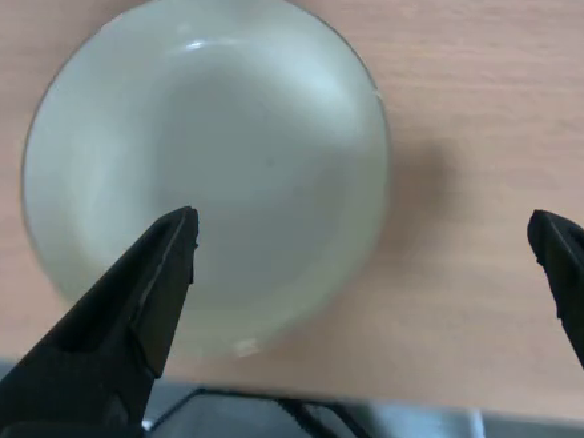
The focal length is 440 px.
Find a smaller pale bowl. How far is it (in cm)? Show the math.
Location: (209, 168)
Opposite edges: (47, 93), (373, 240)
Apparent size = √((373 - 47)² + (240 - 93)²) = 358 px
True size ≈ 15.1 cm
Depth = focal length · true size / apparent size = 440 · 15.1 / 358 = 18.6 cm
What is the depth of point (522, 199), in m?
0.190
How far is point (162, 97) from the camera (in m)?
0.201
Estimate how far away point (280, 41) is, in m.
0.193
